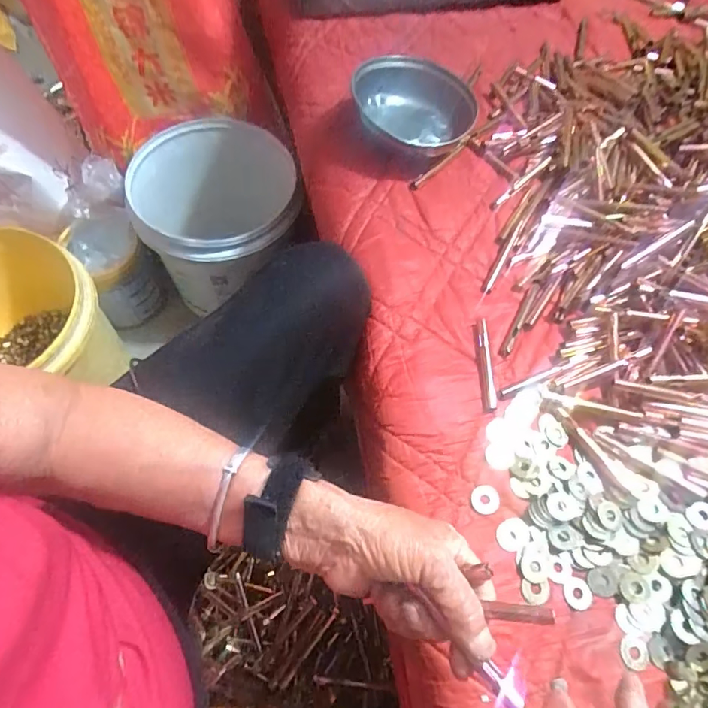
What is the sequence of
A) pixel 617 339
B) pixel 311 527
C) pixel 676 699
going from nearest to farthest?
pixel 311 527
pixel 676 699
pixel 617 339

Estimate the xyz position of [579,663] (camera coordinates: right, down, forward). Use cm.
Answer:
(16.3, 22.3, 35.4)

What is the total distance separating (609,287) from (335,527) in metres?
0.37

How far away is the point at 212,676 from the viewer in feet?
1.97

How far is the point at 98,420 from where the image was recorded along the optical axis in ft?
1.02

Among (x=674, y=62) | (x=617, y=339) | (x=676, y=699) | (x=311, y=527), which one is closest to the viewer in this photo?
(x=311, y=527)

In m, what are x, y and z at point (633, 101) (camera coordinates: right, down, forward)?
(0.352, -0.318, 0.618)

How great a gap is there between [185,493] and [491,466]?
0.804 feet

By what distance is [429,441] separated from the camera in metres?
0.42

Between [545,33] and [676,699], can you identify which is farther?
[545,33]

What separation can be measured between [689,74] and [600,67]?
0.12 metres

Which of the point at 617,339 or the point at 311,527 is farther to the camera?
the point at 617,339

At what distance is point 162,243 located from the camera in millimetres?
742

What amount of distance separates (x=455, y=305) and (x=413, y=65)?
1.037 feet

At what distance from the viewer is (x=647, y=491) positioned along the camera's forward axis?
0.41 m

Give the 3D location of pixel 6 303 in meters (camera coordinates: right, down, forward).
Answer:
(-0.595, -0.087, 0.841)

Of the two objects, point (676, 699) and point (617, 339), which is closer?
point (676, 699)

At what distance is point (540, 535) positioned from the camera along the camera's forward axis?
38.7 centimetres

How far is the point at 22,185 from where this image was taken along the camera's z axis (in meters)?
0.85

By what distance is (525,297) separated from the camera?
49.4cm

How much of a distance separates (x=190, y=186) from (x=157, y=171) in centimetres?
6.0

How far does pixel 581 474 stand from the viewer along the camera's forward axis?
41.4 cm

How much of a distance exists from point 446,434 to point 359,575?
159mm
